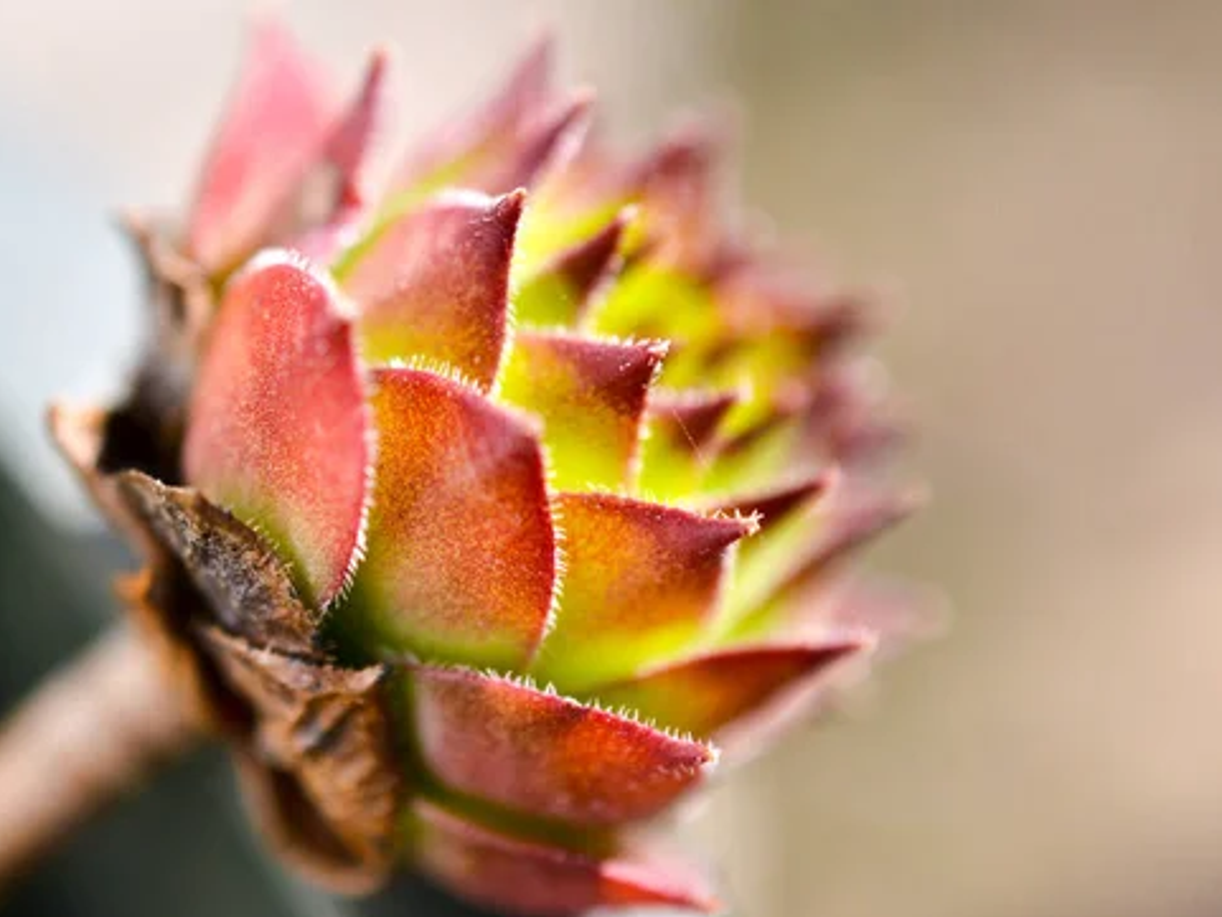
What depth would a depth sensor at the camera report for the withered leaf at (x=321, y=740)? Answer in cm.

8.8

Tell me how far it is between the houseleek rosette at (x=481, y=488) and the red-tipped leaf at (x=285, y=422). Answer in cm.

0.7

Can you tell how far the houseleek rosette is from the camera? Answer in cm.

8.2

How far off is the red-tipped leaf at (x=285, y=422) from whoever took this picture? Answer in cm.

8.4

